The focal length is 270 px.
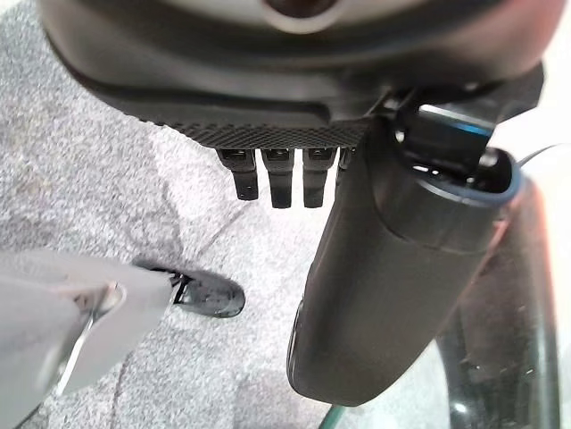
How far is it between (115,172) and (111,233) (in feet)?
0.329

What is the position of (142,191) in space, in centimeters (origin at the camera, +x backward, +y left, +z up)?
(-45.8, 26.3, 5.8)

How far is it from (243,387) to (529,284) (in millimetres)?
446

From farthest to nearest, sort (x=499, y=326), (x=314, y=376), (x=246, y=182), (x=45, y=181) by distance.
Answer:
(x=45, y=181) > (x=499, y=326) > (x=246, y=182) > (x=314, y=376)

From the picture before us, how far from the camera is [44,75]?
0.435 meters

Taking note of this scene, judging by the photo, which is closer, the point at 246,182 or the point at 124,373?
the point at 246,182

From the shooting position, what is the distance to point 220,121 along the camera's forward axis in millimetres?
66

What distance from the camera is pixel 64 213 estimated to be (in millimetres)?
418

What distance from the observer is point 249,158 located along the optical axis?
136 millimetres

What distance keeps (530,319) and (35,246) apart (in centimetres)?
61.1

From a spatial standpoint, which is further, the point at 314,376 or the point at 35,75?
the point at 35,75

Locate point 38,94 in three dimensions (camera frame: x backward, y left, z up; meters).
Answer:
(-0.429, 0.415, 0.211)

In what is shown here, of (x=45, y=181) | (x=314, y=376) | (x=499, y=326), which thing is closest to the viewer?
(x=314, y=376)

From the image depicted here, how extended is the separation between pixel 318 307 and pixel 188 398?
49.4 centimetres

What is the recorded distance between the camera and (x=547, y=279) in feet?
0.806

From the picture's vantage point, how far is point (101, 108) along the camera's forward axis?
1.491 feet

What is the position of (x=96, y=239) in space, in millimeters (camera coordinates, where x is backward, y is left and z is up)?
(-427, 316, -21)

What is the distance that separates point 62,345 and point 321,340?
0.143m

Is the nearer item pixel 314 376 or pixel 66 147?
pixel 314 376

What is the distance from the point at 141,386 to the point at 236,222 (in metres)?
0.299

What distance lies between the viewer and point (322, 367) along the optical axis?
0.079 m

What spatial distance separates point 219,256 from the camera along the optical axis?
490mm

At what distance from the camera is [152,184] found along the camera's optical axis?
465mm
